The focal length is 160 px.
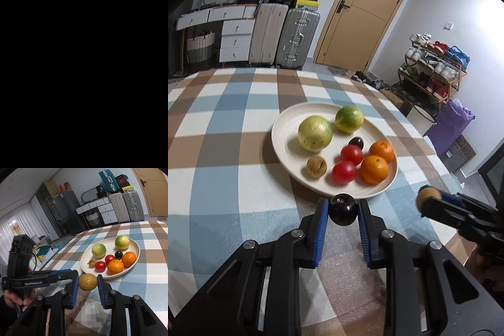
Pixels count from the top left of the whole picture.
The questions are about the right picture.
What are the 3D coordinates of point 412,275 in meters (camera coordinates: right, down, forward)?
(0.032, 0.047, 0.050)

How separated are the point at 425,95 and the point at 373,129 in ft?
5.184

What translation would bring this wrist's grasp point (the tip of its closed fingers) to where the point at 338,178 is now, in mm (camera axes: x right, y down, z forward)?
(-2, -17, 63)

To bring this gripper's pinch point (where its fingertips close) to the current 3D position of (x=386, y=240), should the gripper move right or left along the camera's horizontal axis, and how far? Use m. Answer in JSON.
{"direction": "right", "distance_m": 0.021}

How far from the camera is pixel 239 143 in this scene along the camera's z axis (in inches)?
7.76

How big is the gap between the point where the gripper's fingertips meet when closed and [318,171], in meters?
0.065

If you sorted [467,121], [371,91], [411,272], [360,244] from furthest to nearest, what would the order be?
[467,121] → [371,91] → [360,244] → [411,272]

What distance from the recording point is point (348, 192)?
0.205 meters

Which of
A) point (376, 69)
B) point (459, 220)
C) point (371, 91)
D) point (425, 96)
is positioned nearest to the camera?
point (459, 220)

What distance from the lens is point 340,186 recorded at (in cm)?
20.6

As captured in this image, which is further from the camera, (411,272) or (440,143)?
(440,143)

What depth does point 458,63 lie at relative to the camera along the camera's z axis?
2.803 ft

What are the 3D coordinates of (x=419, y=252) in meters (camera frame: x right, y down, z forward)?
(0.044, 0.046, 0.068)

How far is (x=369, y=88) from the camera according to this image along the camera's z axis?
1.736 feet

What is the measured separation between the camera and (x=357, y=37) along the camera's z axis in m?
1.803

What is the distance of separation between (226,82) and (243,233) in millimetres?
360

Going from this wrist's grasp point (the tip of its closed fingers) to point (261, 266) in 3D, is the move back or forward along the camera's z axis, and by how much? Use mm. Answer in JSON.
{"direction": "back", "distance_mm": 64}

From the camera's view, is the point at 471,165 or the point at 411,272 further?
the point at 471,165

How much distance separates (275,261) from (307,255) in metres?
0.017

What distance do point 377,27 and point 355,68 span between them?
82.8cm

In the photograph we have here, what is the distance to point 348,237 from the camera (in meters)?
0.169

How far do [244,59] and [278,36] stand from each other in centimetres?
43.9

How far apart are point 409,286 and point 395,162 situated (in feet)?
0.708

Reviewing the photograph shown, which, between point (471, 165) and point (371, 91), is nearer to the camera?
point (371, 91)

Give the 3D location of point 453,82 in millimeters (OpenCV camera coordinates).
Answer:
(1072, -786, 1003)

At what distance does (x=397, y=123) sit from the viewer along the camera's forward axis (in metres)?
0.411

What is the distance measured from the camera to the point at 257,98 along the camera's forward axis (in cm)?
27.4
